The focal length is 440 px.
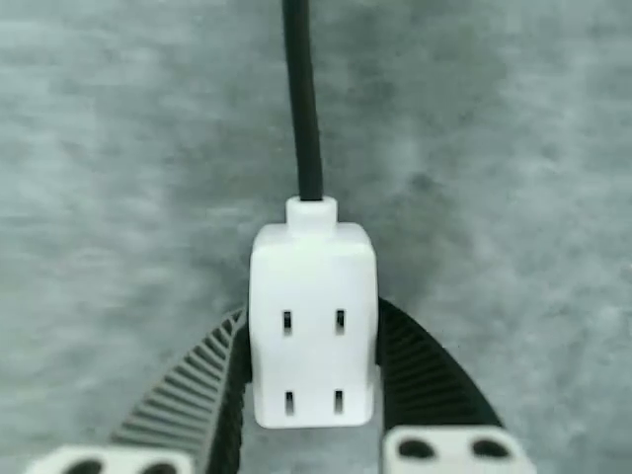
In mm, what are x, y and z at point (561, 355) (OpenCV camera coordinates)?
(73, 35, 132)

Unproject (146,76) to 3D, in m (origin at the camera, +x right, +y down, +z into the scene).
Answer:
(-0.038, -0.036, 0.100)

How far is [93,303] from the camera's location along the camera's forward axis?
0.114m

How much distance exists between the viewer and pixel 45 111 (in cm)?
10.0

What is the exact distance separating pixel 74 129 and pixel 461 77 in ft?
0.299

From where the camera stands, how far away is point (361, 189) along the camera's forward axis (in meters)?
0.112

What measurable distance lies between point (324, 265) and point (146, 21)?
0.215 ft

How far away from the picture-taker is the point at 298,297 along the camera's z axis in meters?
0.096

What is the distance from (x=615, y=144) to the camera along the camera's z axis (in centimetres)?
11.6

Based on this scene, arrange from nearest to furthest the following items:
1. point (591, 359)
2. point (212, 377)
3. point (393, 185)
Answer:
point (212, 377) → point (393, 185) → point (591, 359)

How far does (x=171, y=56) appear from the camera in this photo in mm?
100

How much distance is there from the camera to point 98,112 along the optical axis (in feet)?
0.333

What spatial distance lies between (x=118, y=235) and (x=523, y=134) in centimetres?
10.4

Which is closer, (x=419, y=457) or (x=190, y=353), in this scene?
(x=419, y=457)

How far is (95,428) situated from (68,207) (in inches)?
2.45

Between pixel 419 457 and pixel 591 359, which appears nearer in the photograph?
pixel 419 457

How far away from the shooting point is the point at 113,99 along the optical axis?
101mm
